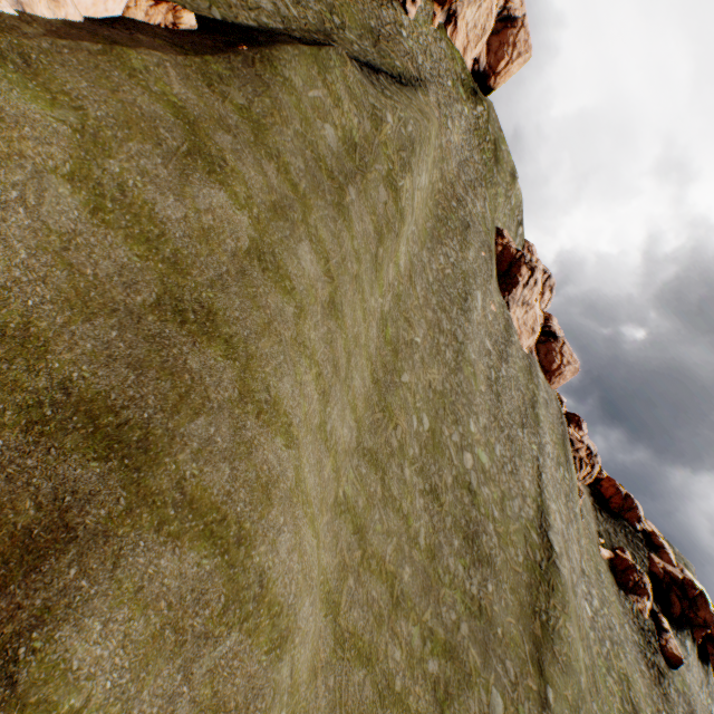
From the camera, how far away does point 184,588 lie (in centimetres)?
714

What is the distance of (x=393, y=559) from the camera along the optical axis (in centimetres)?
1698

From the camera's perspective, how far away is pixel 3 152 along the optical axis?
680 cm

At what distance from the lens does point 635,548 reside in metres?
53.9

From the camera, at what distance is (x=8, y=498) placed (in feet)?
19.7

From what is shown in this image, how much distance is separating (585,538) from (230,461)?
5245 cm

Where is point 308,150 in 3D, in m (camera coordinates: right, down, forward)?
(-2.06, -8.80, 15.19)

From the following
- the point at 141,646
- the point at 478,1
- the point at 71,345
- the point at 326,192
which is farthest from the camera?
the point at 478,1

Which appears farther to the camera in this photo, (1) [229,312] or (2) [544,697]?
(2) [544,697]

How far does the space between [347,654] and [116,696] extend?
938 cm

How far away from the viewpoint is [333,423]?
14.0 m

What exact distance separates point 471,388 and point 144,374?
88.8ft

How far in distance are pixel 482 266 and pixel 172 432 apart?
40.0 meters

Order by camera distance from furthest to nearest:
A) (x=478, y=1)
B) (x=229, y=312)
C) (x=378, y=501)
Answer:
(x=478, y=1), (x=378, y=501), (x=229, y=312)

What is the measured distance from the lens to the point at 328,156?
54.5 feet

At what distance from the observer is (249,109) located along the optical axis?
43.0ft

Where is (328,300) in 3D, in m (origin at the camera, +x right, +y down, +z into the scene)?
(-1.15, -2.28, 14.43)

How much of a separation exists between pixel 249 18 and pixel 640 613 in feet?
237

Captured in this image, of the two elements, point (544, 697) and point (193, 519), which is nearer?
point (193, 519)

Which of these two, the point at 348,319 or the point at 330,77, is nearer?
the point at 348,319

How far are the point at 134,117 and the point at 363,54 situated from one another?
89.3 ft

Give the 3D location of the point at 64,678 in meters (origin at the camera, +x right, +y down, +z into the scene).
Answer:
(-4.53, 4.98, 5.53)

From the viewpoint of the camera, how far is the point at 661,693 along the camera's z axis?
39906 millimetres
